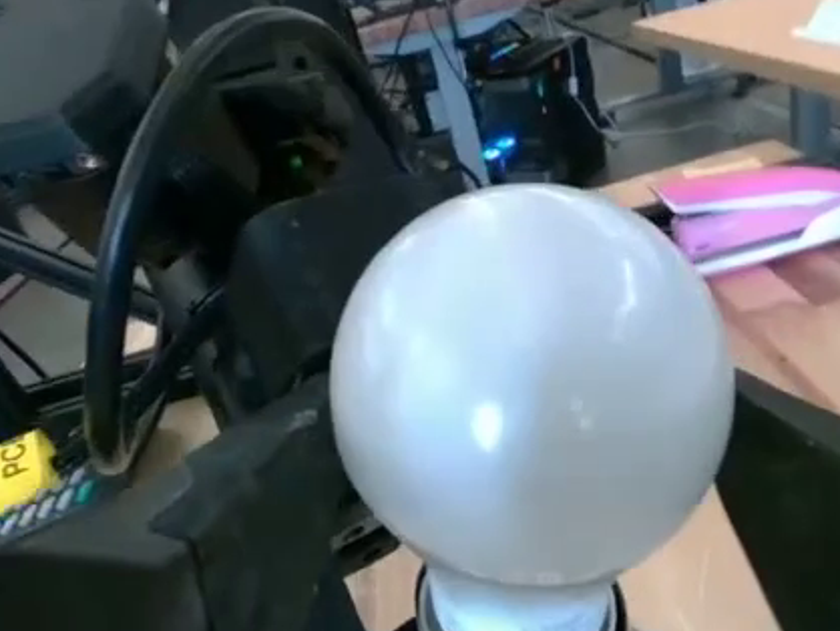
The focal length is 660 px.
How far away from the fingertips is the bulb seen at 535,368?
That's about 3.7 cm.
